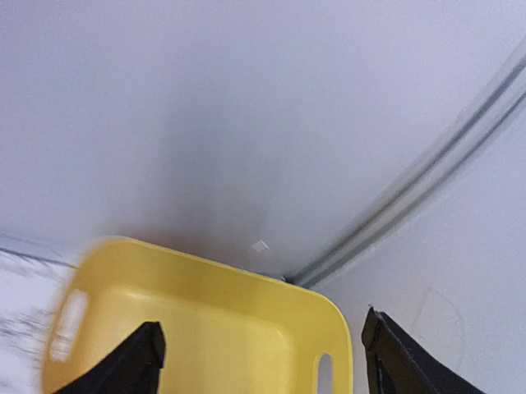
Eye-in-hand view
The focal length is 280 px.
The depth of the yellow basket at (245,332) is thirty-seven centimetres.
